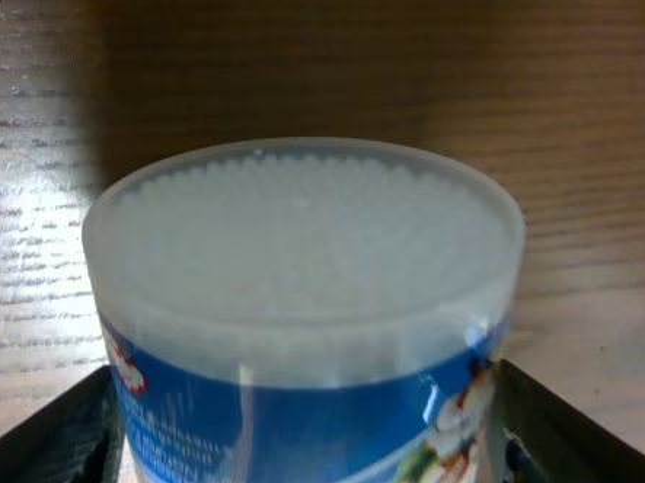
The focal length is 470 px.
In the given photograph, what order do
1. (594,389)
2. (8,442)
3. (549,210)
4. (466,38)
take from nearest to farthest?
(8,442), (466,38), (549,210), (594,389)

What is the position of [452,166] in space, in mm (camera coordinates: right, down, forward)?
(37, -22, 137)

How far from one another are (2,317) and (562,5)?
168mm

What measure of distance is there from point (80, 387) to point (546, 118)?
0.14 m

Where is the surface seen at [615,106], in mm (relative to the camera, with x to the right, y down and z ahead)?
(88, -41, 145)

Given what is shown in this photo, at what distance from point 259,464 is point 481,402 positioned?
0.04 metres

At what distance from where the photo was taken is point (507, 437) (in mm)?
86

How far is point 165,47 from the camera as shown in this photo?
10.1cm

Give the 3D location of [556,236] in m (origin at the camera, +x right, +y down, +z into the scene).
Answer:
(0.079, -0.002, 0.164)

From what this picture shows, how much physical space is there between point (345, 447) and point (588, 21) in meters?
0.13

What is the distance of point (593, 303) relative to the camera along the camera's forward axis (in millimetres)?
187

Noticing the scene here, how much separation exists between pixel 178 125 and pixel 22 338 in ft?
0.24

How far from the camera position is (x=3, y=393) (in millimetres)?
130

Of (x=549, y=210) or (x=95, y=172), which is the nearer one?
(x=95, y=172)

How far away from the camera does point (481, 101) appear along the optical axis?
0.429ft

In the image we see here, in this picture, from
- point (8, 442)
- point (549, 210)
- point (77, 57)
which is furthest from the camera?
point (549, 210)

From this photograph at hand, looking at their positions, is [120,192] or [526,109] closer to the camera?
[120,192]

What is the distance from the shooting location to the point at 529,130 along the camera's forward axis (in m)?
0.14

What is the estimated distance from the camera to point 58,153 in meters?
0.10

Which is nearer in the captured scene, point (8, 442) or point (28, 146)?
point (8, 442)

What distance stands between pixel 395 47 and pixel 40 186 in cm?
9.2

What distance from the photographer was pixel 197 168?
0.11m

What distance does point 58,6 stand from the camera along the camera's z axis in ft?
0.30
